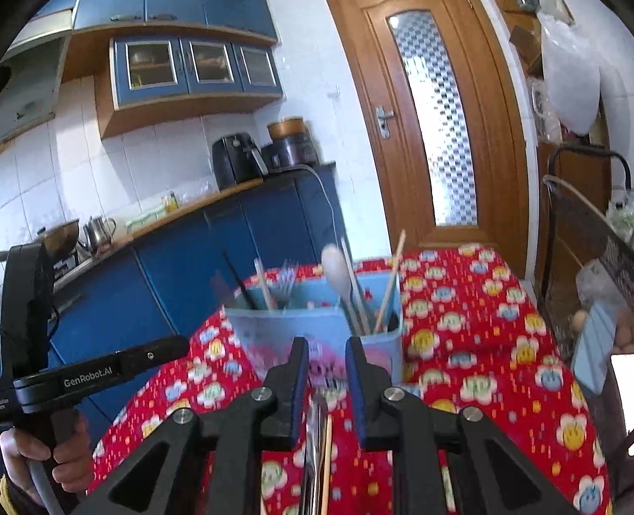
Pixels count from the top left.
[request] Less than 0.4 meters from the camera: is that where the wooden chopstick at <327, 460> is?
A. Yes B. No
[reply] A
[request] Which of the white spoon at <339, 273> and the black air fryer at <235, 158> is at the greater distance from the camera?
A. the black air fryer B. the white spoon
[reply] A
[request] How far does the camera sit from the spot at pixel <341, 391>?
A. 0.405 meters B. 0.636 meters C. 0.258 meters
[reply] C
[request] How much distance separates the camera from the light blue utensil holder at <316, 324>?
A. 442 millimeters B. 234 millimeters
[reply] B
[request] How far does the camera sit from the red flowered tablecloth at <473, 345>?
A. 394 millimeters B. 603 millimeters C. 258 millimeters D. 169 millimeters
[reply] C
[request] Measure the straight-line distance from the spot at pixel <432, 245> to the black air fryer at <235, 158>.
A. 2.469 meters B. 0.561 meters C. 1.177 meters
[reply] C
